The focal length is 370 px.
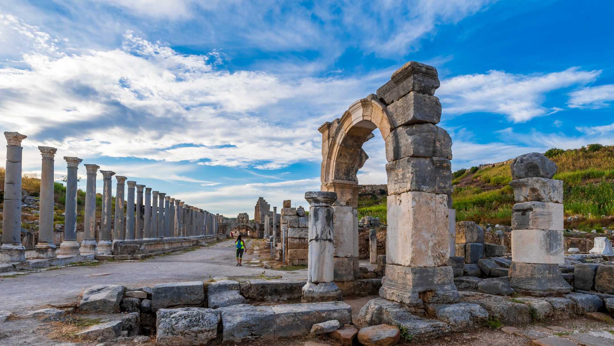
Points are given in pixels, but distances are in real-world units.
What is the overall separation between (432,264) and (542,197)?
3405 mm

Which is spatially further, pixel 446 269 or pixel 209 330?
pixel 446 269

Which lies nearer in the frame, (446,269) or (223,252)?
(446,269)

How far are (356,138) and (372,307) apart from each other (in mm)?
4250

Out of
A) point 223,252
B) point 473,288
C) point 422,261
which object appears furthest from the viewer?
point 223,252

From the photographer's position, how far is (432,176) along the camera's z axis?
6.43 metres

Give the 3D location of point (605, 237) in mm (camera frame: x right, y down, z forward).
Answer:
(12088, 2619, 14914)

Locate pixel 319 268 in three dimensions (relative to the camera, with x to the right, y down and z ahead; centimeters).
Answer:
(25, 189, 729)

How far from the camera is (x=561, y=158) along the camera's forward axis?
124 feet

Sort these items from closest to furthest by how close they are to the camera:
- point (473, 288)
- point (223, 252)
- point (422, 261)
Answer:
point (422, 261) → point (473, 288) → point (223, 252)

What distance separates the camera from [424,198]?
20.6 feet

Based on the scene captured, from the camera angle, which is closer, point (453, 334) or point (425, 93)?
point (453, 334)

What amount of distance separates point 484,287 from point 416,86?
4547mm

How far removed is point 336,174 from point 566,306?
5.26m

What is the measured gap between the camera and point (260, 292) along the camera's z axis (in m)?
7.72

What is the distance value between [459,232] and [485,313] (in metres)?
5.51

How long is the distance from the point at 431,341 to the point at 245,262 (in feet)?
38.6

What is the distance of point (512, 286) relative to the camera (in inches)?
313

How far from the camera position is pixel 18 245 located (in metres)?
12.4

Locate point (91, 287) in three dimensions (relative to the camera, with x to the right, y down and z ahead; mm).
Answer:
(-4083, 2177, 7000)

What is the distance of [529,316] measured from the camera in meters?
6.41

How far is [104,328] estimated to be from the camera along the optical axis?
17.5ft

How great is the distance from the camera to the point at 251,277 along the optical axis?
10156mm
